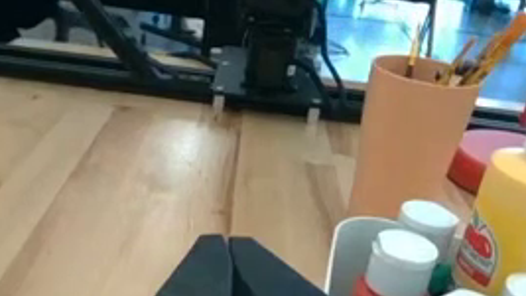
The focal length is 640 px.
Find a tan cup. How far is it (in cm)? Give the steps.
Pixel: (418, 111)
Edges: (361, 133), (457, 148)
Span in pixels = sqrt((457 - 361)^2 + (148 - 133)^2) = 97 px
Physical span: about 6.6 cm
Distance = focal length * physical span / span in pixels = 640 * 6.6 / 97 = 43.5 cm
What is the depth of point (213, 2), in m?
1.072
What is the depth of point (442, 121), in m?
0.431
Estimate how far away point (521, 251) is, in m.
0.268
